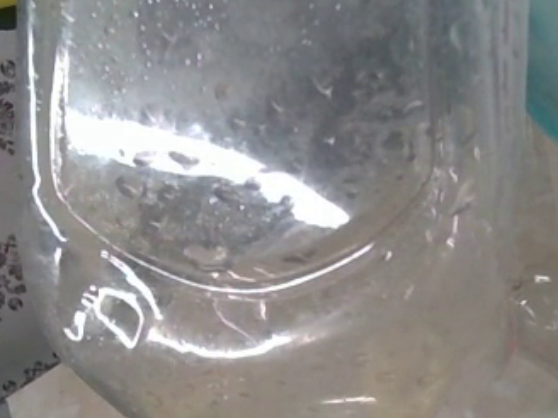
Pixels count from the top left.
depth of pixel (254, 361): 0.071 m.
range to pixel (324, 53): 0.077 m.
distance camera to pixel (286, 247): 0.074 m.
